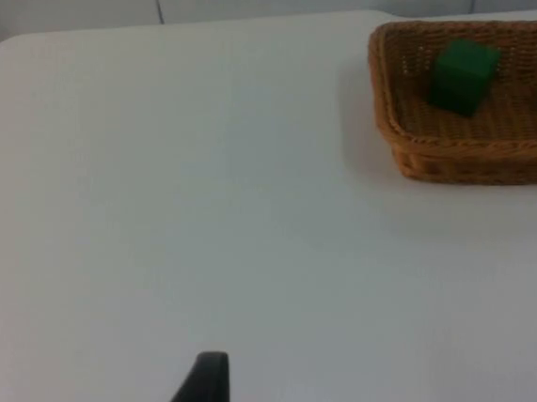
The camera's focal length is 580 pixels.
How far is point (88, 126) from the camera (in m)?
0.623
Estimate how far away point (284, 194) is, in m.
0.542
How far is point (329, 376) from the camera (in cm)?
42.3
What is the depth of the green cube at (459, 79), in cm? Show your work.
Actual span: about 6.8 cm
Edge pixels: (450, 109), (473, 41)
Span in pixels = sqrt((473 - 450)^2 + (109 - 41)^2) = 72 px
Depth = focal length * actual span / span in pixels = 580 * 6.8 / 72 = 54.8 cm
